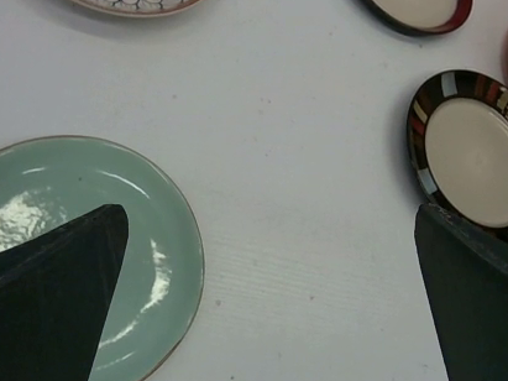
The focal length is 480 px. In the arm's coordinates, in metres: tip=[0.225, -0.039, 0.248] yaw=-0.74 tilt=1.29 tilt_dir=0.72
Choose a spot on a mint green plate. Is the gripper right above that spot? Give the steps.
Mint green plate: pixel (20, 192)
Going straight down, the gripper lands at: (157, 298)
Gap right in the image ≈ -0.107 m
Gap up in the image ≈ 0.071 m
Image right, in the arm's axes = (cos(yaw), sin(yaw)) = (cos(-0.74), sin(-0.74)) = (0.738, -0.674)
Image up, in the arm's axes = (-sin(yaw), cos(yaw)) = (0.674, 0.738)
Move = gap right · image right + gap up · image up = -0.107 · (0.738, -0.674) + 0.071 · (0.674, 0.738) = (-0.031, 0.125) m
Goal = tip + move = (0.225, -0.039) + (-0.031, 0.125) = (0.194, 0.086) m
Length of the move = √((-0.031)² + 0.125²) = 0.129 m
Lined up (within 0.02 m)? 0.129 ≥ 0.02, so no
